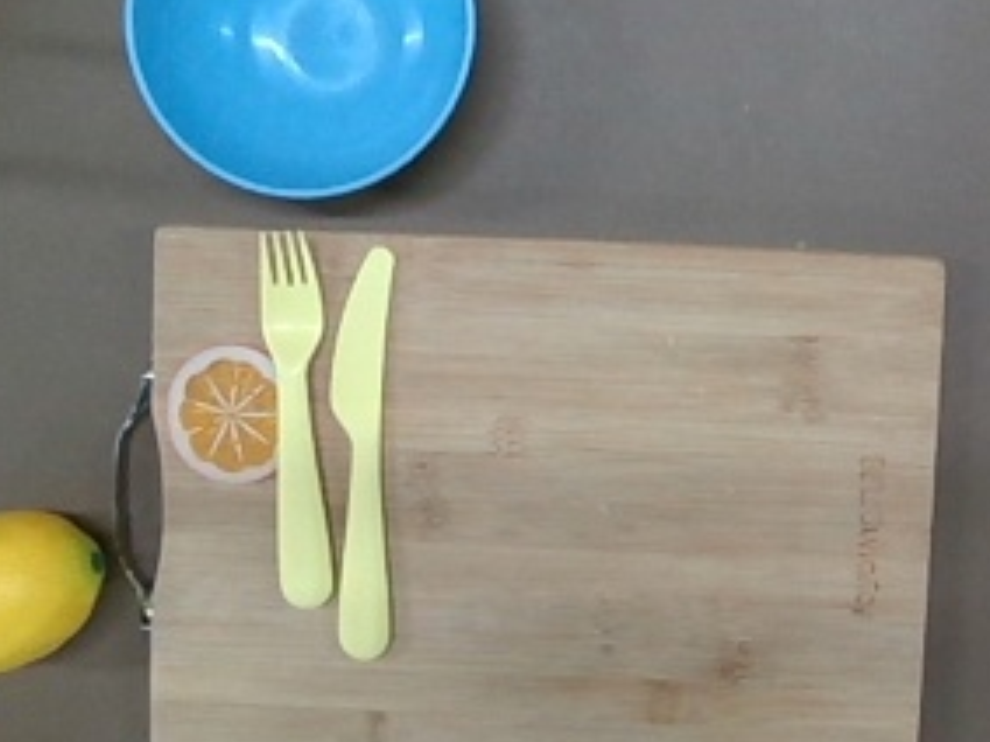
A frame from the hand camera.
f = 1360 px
Does the orange at pixel x=225, y=393 stretch wider than 7 centimetres? Answer yes or no.
no
